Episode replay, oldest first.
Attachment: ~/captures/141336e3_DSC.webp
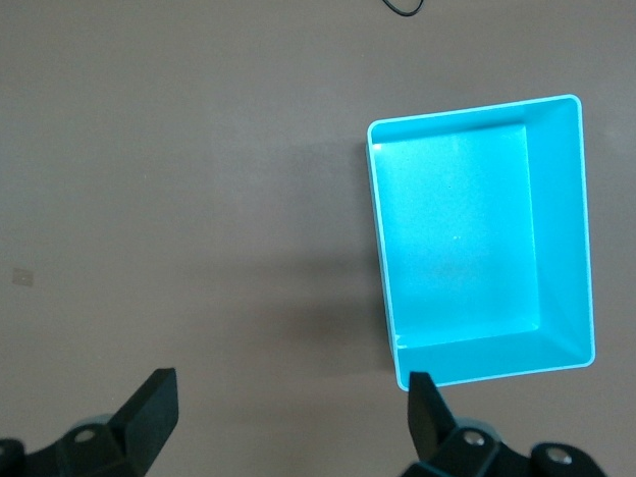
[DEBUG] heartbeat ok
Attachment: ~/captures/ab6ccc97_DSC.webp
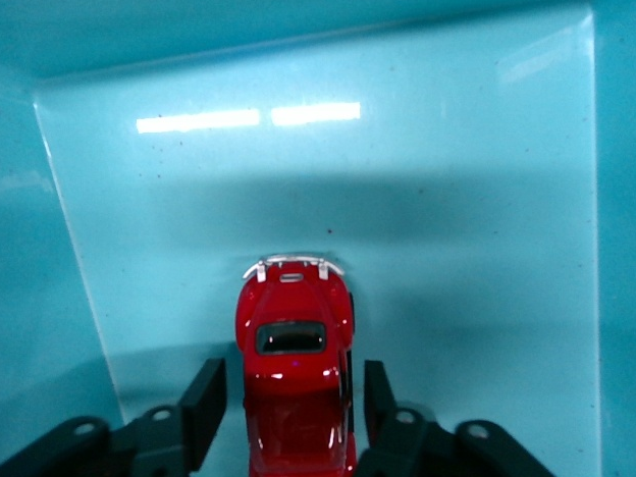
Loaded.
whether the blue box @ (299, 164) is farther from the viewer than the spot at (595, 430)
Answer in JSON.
{"result": false}
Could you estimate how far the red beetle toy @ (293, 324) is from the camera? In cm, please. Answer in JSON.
{"result_cm": 13.9}
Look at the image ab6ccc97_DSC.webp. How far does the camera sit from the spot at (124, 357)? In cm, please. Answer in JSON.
{"result_cm": 17.4}
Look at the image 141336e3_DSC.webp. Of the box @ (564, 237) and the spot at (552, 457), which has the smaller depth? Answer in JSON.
{"result": "spot at (552, 457)"}
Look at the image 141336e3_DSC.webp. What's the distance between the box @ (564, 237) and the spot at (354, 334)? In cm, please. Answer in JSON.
{"result_cm": 30.3}
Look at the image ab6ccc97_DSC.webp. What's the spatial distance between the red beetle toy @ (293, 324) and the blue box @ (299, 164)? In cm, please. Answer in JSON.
{"result_cm": 6.3}
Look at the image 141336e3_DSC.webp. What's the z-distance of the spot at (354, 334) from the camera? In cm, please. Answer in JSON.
{"result_cm": 56.6}
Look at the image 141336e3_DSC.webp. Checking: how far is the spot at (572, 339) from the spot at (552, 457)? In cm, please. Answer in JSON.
{"result_cm": 49.2}
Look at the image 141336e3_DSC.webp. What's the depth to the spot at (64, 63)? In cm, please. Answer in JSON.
{"result_cm": 53.0}
